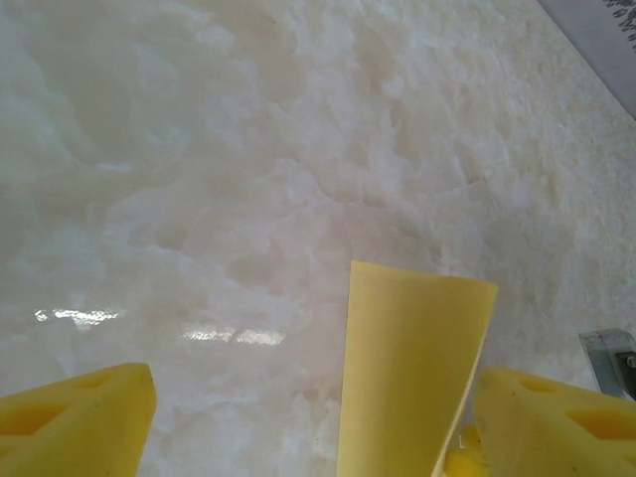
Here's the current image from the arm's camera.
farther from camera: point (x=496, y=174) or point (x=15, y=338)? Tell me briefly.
Between point (x=496, y=174) and point (x=15, y=338), the more distant from the lens is point (x=496, y=174).

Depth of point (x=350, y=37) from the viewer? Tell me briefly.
Point (x=350, y=37) appears at a camera distance of 0.254 metres.

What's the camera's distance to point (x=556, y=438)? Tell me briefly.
Relative to the camera, point (x=556, y=438) sits at a depth of 0.064 metres.

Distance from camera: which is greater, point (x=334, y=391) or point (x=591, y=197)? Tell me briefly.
Between point (x=591, y=197) and point (x=334, y=391), the one that lies farther from the camera is point (x=591, y=197).

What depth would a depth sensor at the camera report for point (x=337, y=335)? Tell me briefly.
Measured from the camera, point (x=337, y=335) is 0.225 metres away.

